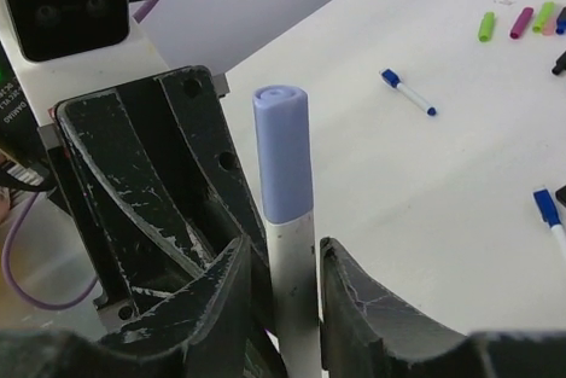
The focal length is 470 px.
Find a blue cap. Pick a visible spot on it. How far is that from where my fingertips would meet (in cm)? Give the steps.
Where the fingertips would meet: pixel (285, 245), depth ≈ 14.9 cm
Blue cap: pixel (281, 112), depth ≈ 10.4 cm
Forward = object depth − fingertip depth = 10.4 − 14.9 = -4.5 cm
Right of the fingertips ≈ 0.0 cm
Down from the fingertips ≈ -3.4 cm
Total distance = √(forward² + right² + down²) = √((-4.5)² + 0.0² + (-3.4)²) = 5.6 cm
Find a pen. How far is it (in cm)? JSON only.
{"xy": [547, 205], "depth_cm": 38.4}
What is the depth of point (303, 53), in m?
0.731
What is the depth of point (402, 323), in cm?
8.1
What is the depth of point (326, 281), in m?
0.119
